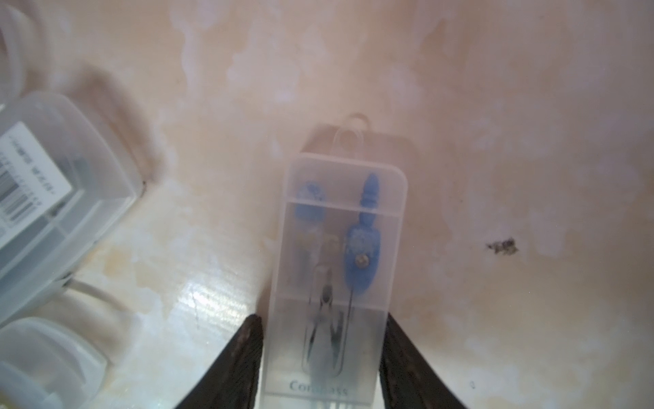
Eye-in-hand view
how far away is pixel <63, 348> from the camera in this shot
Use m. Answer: 0.089
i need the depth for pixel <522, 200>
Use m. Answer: 0.093
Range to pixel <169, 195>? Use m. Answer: 0.090
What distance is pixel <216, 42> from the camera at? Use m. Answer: 0.086
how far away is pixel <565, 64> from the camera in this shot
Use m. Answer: 0.089
